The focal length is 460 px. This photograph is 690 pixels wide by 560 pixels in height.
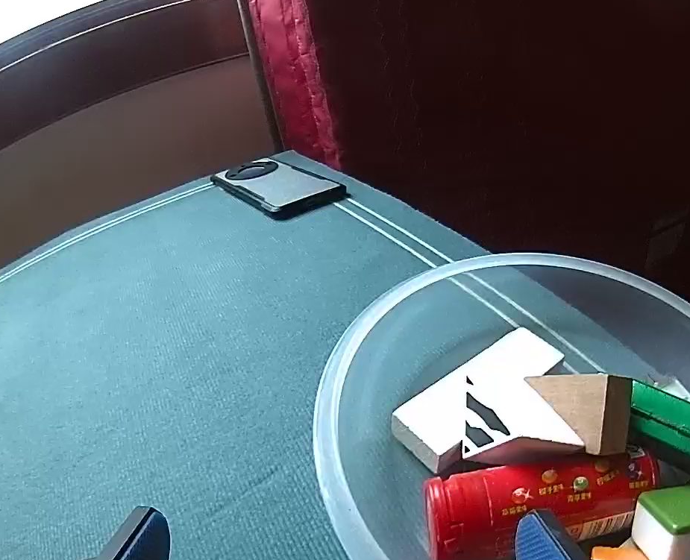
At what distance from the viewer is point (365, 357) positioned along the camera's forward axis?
0.662ft

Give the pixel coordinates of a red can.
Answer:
(533, 499)

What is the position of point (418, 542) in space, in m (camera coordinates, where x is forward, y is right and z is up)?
(0.152, 0.029, -0.098)

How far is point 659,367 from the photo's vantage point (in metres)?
0.215

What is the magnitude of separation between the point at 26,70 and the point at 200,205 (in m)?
0.368

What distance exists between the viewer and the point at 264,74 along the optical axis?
1.884 feet

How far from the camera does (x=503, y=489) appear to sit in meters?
0.135

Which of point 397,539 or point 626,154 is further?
point 626,154

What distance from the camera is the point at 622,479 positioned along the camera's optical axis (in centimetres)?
13.0

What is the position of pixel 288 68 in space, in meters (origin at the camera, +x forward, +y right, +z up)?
(0.504, -0.064, 0.256)

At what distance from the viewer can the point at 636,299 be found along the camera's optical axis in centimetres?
23.1

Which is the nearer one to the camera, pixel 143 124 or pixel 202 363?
pixel 202 363

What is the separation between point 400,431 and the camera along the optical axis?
0.613 ft

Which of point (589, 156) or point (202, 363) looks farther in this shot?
point (589, 156)

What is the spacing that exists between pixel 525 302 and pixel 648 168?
80.3cm

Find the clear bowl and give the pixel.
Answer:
(339, 473)

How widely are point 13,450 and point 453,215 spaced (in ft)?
1.753

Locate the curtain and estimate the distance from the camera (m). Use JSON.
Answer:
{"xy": [295, 26], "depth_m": 0.445}

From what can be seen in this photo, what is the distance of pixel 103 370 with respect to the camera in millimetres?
254

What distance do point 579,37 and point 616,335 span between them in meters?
0.568
